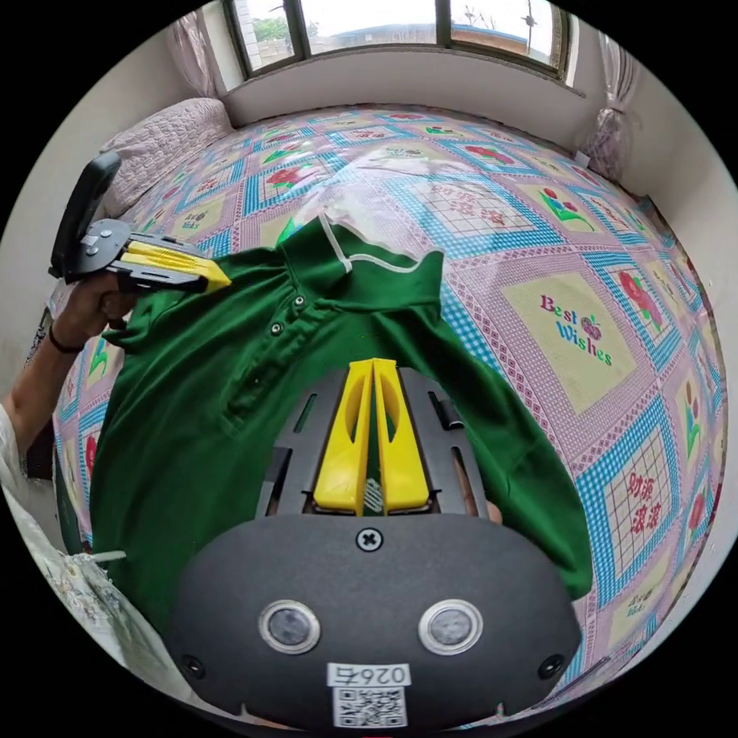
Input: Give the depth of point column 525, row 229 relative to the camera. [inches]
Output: 11.7
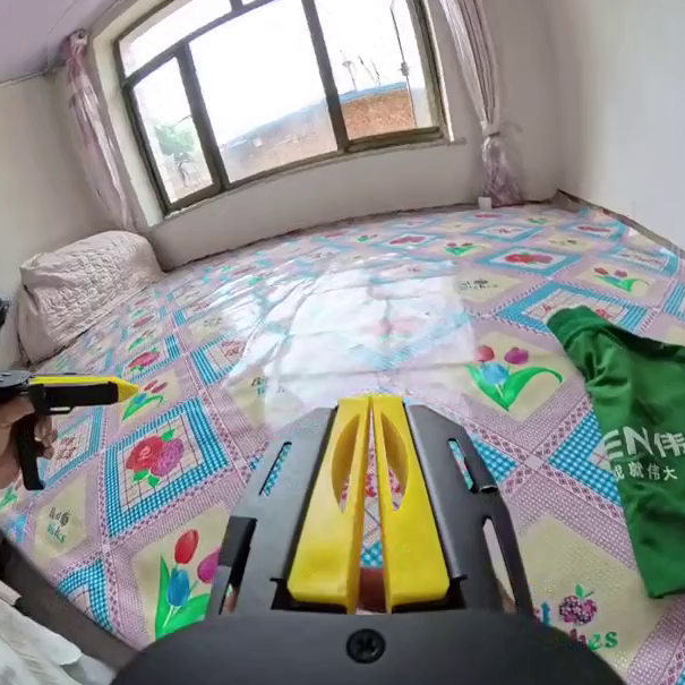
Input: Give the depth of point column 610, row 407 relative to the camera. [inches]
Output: 12.8
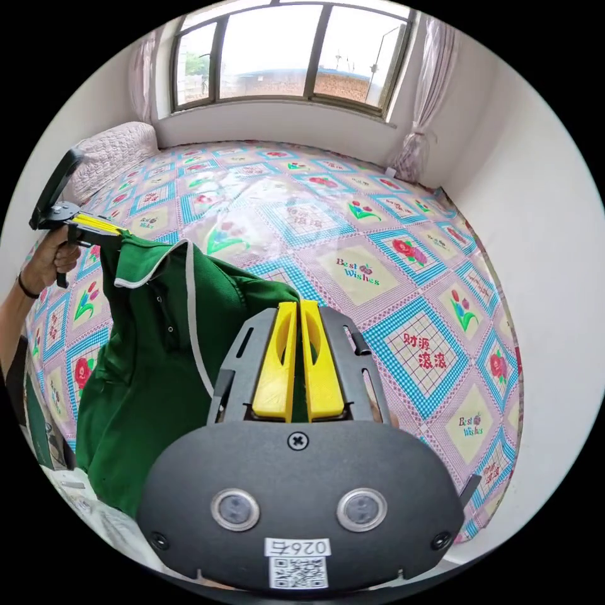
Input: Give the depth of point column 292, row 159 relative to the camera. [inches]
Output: 37.5
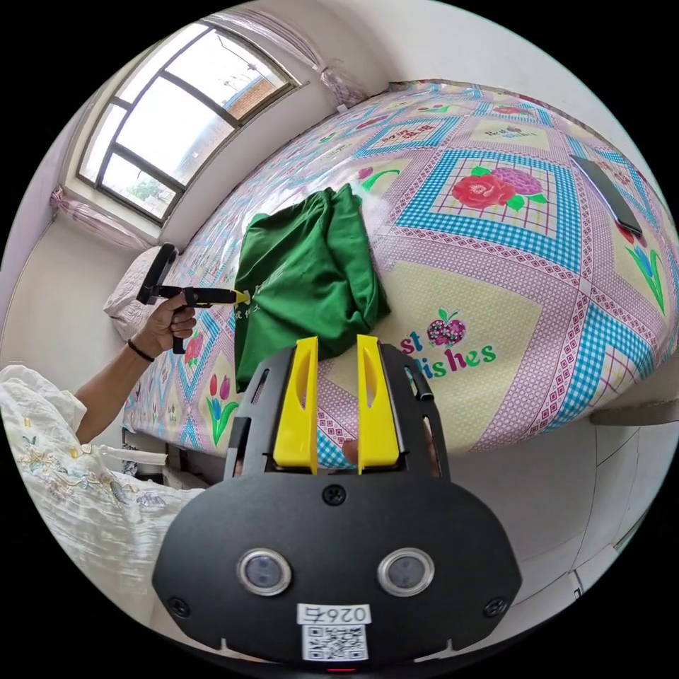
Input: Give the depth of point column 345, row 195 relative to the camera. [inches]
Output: 13.3
